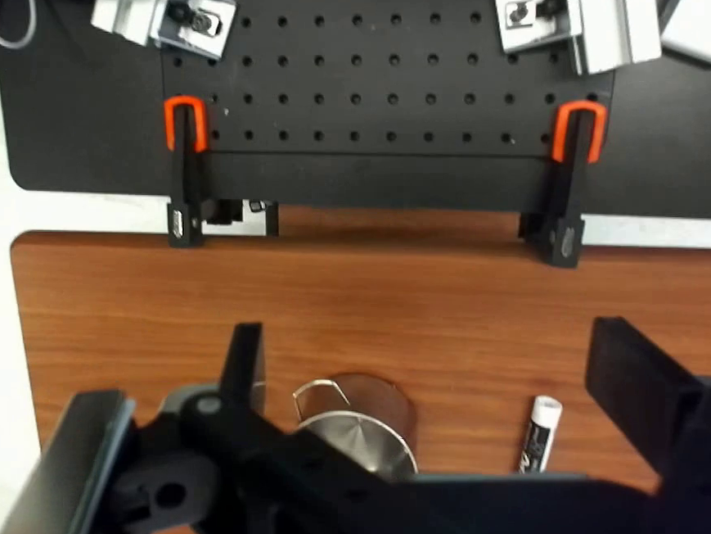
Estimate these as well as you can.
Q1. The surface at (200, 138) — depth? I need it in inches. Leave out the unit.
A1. 17.2

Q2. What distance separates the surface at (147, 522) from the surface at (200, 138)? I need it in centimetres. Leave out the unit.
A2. 37.0

